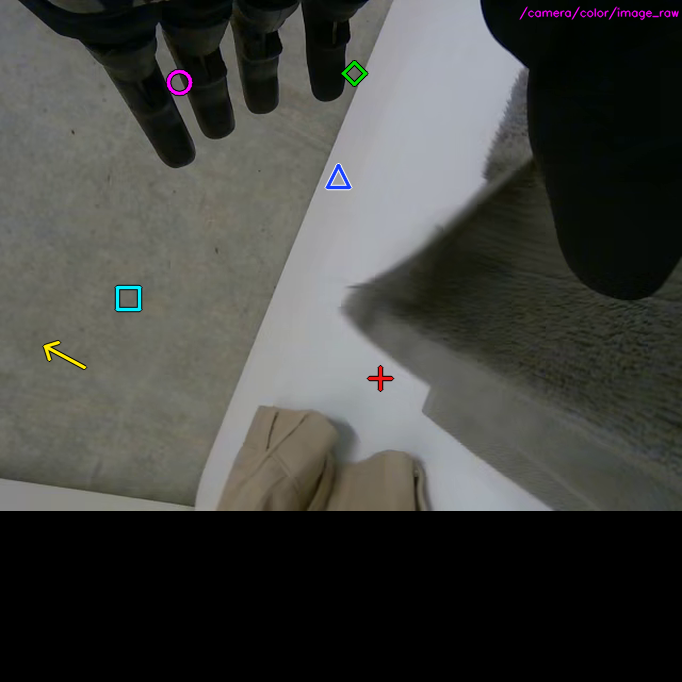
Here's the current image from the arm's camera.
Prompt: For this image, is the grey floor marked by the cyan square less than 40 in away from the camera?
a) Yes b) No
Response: a)

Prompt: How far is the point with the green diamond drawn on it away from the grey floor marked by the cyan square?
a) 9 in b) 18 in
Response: b)

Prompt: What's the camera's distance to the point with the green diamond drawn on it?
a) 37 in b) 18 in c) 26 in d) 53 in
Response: c)

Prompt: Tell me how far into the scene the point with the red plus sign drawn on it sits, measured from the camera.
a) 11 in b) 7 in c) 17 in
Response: a)

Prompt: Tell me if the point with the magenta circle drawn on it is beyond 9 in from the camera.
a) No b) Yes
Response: b)

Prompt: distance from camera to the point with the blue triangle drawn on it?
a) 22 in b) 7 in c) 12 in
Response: a)

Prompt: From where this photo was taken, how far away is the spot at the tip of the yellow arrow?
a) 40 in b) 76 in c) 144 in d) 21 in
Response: d)

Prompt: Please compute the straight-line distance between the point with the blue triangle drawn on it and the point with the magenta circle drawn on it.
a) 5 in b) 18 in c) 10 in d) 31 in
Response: c)

